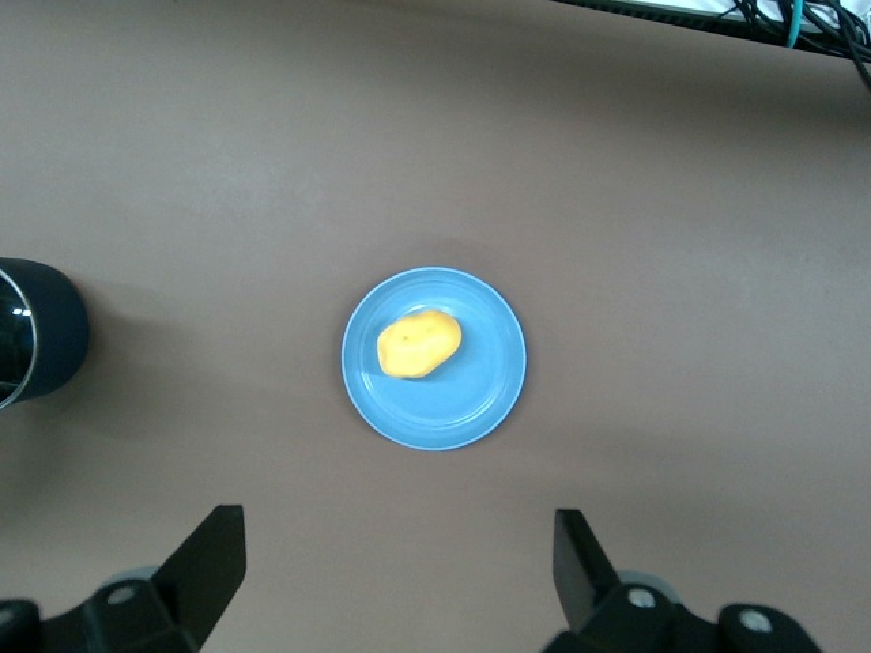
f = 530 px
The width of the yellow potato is 2.4 in.
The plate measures 7.9 in across.
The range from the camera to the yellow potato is 21.2 in.
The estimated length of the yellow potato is 3.6 in.
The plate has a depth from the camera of 23.2 in.
